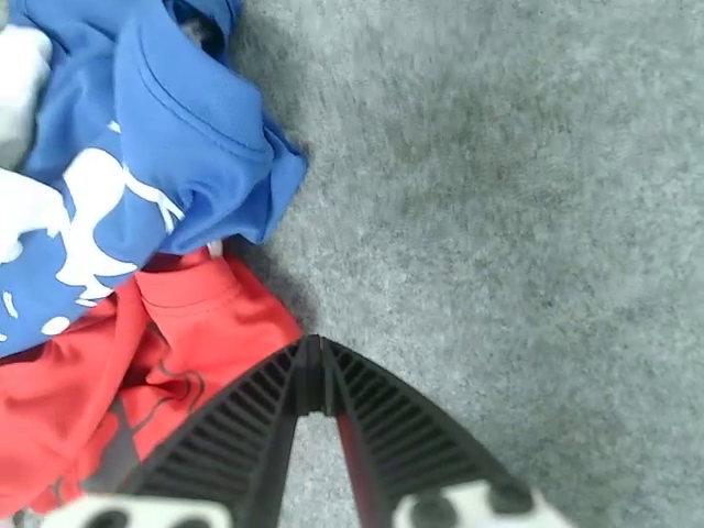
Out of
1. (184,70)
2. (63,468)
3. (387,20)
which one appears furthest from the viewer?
(387,20)

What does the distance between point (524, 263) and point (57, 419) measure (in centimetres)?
21.6

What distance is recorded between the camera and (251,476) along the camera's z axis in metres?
0.083

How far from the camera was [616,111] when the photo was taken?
224 millimetres

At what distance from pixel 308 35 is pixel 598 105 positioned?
13.8cm

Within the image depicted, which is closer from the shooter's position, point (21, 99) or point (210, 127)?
point (210, 127)

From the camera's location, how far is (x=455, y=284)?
0.776ft

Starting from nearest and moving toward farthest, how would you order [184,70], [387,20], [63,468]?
[184,70]
[63,468]
[387,20]

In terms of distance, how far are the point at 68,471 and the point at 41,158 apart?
13.5cm

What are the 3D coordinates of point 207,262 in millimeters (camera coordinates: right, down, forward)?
(-60, -1, 206)

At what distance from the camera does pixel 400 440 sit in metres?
0.091

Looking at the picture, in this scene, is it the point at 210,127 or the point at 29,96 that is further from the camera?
the point at 29,96

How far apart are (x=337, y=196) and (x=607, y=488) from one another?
0.614 feet

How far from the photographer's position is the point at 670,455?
230 mm

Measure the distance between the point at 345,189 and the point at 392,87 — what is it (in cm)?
5.2

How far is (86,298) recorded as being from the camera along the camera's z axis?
20.6cm

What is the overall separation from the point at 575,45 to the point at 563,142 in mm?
43

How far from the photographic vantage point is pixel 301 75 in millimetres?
239

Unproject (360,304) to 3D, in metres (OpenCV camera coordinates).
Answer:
(0.005, 0.019, 0.242)

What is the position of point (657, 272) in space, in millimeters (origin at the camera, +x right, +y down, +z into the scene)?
(140, 3, 227)

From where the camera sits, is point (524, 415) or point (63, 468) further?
point (524, 415)

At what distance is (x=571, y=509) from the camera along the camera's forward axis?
23.4cm

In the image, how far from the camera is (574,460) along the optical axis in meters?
0.234
